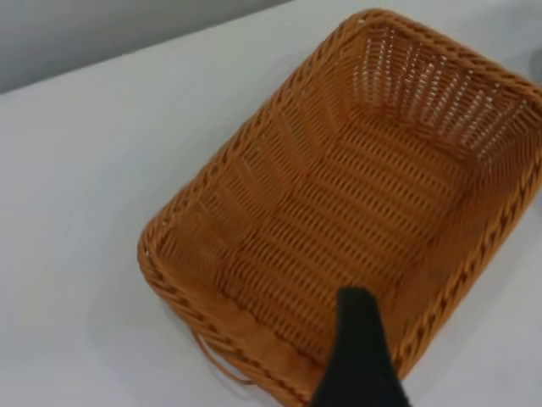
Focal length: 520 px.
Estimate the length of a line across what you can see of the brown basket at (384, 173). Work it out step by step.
Physical span: about 30.4 cm
Edges: (221, 356), (499, 67)
Apparent span = sqrt((499 - 221)^2 + (356 - 67)^2) = 401 px
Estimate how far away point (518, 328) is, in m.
0.423
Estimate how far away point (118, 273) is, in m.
0.464
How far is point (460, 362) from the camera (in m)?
0.418
